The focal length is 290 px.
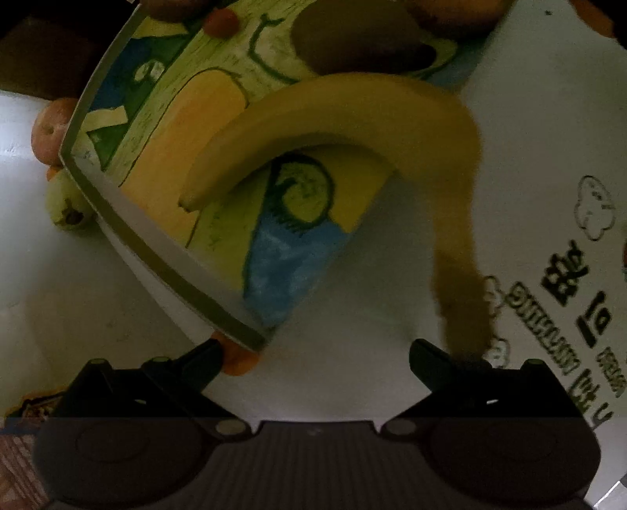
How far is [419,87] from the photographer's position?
0.271 feet

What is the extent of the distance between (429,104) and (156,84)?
8.33 inches

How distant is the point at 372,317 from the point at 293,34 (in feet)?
0.518

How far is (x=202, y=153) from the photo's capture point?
137 millimetres

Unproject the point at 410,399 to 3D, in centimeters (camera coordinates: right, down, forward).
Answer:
(5.8, 7.8, 16.2)

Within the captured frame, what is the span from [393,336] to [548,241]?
0.112m

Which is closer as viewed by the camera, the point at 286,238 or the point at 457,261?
the point at 457,261

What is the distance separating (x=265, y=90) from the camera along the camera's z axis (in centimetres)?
15.3

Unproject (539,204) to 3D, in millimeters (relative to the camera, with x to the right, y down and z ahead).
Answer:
(132, -40, 130)

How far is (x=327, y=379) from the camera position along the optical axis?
0.563ft

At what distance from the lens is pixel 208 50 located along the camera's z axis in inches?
6.17

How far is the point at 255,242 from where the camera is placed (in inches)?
6.51

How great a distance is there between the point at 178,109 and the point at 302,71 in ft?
0.304

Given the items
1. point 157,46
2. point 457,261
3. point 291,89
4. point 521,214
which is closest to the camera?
point 457,261

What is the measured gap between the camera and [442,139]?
0.243 feet

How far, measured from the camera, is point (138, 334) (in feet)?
0.544

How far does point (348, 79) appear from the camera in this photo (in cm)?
9.8

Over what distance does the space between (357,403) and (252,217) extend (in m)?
0.131

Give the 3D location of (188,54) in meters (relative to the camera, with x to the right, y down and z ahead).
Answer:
(-0.098, -0.168, 0.160)

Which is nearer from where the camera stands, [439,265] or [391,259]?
[439,265]

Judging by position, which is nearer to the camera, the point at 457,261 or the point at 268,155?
the point at 457,261

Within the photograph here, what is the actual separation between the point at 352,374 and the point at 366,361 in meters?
0.012

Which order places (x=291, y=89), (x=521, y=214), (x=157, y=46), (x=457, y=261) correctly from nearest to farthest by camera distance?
(x=457, y=261) → (x=291, y=89) → (x=521, y=214) → (x=157, y=46)
